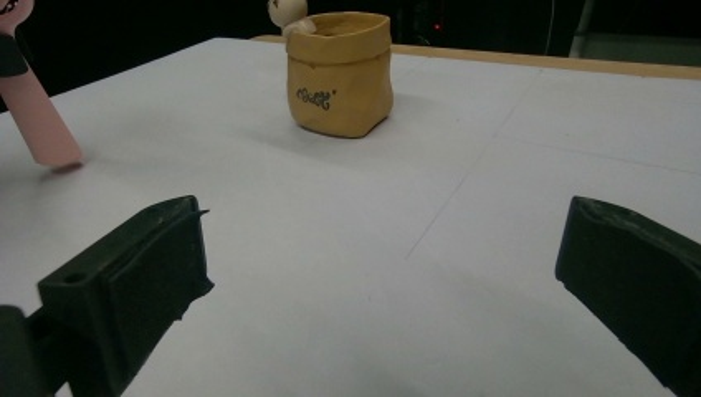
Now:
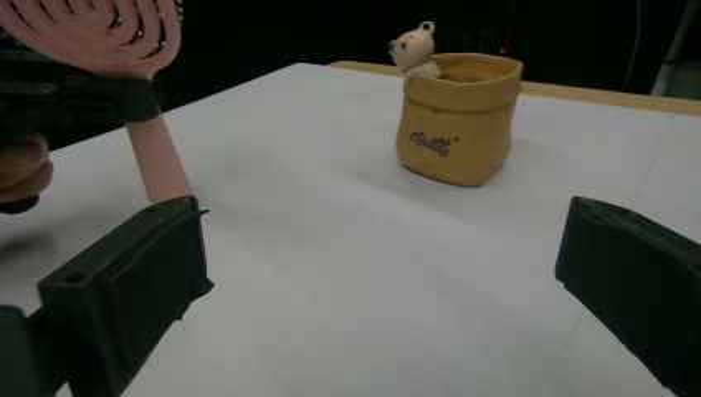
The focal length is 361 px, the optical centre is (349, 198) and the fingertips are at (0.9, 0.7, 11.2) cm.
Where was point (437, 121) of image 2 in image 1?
[315, 76]
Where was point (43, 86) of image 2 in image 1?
out of view
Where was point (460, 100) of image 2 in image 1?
[330, 52]
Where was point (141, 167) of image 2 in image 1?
[20, 127]
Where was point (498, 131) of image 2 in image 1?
[372, 83]
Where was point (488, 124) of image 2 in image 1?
[360, 76]
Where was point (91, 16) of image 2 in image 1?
out of view
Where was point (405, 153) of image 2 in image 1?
[296, 111]
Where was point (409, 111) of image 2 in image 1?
[292, 69]
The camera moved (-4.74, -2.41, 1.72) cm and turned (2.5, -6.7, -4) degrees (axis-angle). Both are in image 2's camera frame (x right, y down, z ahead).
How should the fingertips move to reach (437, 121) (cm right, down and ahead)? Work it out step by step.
Match in image 1: (315, 76)
Lens distortion: small
Corrected for the turn = (315, 76) rotated by (-2.5, 6.7, 4) degrees = (365, 93)
Disparity in x = 365 - 437 = -72 px
Pixels from centre = 365 - 349 = 16 px
Depth = (focal length * move right - pixels from centre * move ahead) / disparity = (361 * (-4.74) - 16 * 1.72) / (-72) = (-1711.14 - 27.52) / (-72) = -1738.66 / (-72) = 24.1 cm
Right of the camera = (x - centre x) * depth / focal length = (437 - 349) * 24.1 / 361 = 5.9 cm
Down from the camera = (y - centre y) * depth / focal length = (121 - 198) * 24.1 / 361 = -5.1 cm
From the fingertips = (right, down, depth) - fingertips = (5.9, -5.1, 24.1) - (0.9, 0.7, 11.2) = (5.0, -5.8, 12.9) cm
Between the fingers? no
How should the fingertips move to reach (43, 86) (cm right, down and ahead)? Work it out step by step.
Match in image 1: out of view, so can't triangulate
Depth by eye ≈ 18.1 cm
Right of the camera ≈ -15.5 cm
Down from the camera ≈ -5.6 cm
From the fingertips = (right, down, depth) - fingertips = (-15.5, -5.6, 18.1) - (0.9, 0.7, 11.2) = (-16.4, -6.3, 6.9) cm
Between the fingers? no
